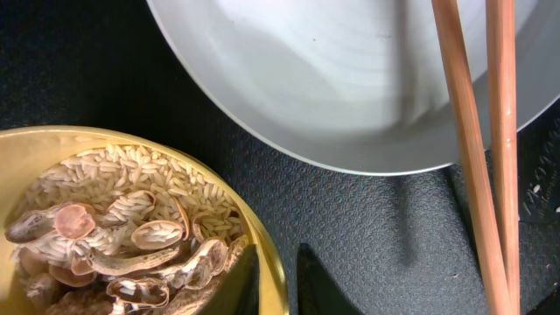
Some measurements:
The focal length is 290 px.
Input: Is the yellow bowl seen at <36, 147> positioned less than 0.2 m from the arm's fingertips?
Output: Yep.
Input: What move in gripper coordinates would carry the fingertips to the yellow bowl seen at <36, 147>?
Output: Left 0.086 m, up 0.032 m, forward 0.020 m.
